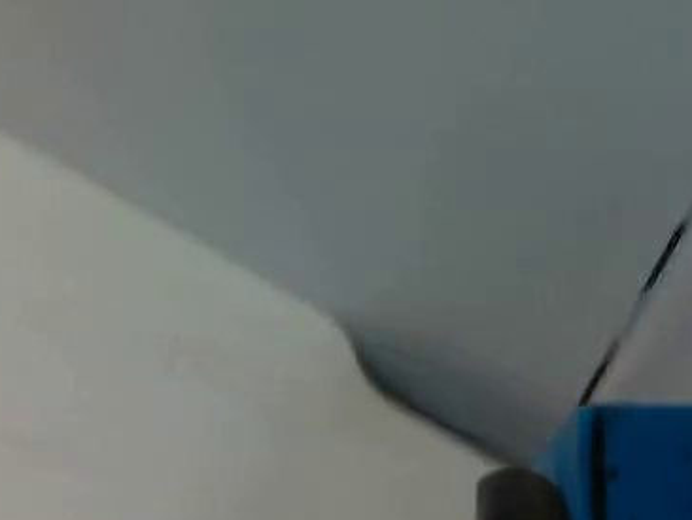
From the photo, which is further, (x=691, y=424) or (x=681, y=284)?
(x=681, y=284)

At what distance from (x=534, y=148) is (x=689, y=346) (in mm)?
117

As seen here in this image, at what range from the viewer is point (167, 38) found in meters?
0.52

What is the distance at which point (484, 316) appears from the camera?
55.7 cm

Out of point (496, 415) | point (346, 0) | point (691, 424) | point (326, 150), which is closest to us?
point (691, 424)

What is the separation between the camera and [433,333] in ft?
1.93

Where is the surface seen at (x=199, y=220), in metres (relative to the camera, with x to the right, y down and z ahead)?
(-0.079, -0.021, 0.622)

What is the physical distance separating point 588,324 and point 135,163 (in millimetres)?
254

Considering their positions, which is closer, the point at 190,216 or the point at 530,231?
the point at 530,231

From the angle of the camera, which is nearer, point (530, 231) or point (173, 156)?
point (530, 231)

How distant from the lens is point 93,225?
631 millimetres

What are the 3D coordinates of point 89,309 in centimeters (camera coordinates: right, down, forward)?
(-13.2, 2.5, 59.6)

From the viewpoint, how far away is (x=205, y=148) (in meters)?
0.57

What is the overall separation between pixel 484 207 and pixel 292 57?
105 mm

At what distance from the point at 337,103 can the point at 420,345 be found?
0.16m

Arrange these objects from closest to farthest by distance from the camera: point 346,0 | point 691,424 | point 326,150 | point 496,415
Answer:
point 691,424, point 346,0, point 326,150, point 496,415

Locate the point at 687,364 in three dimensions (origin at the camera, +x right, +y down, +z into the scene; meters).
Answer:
(0.150, 0.046, 0.508)

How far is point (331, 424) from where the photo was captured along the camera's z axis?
57.0 centimetres

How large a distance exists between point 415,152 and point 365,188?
4.3 cm

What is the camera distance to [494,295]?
541mm

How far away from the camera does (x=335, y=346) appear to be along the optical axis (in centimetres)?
59.9

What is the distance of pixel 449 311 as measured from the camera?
1.861 feet

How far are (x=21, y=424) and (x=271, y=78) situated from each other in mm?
202
